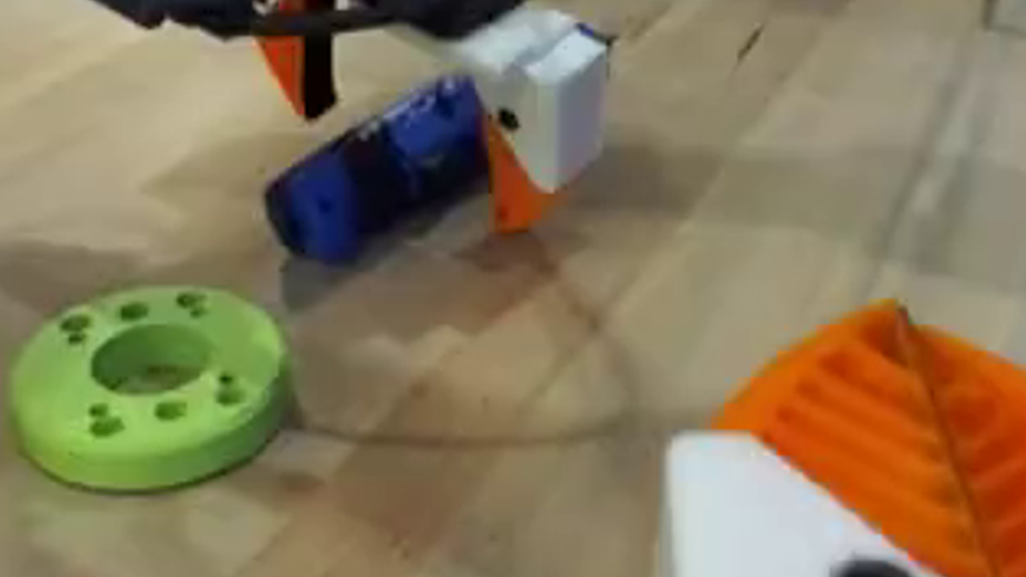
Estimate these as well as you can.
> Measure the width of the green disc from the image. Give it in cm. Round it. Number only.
8
